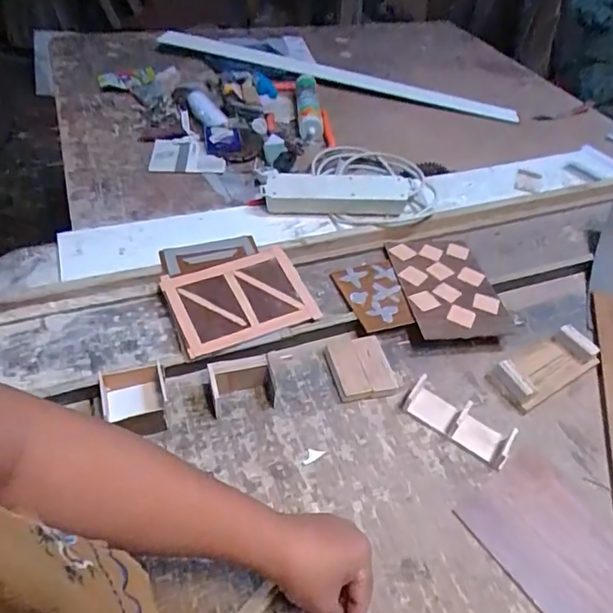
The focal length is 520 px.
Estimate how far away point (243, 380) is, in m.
0.568
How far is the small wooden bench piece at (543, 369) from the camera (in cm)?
64.9
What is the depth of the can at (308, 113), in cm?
109.5
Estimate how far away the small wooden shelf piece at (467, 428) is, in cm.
58.7
